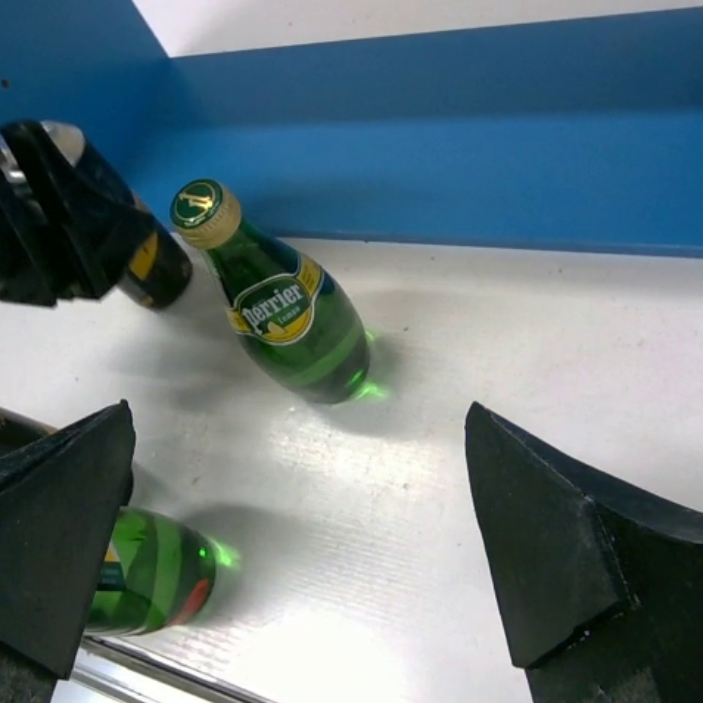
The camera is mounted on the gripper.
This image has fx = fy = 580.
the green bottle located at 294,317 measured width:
52 millimetres
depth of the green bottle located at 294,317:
294 millimetres
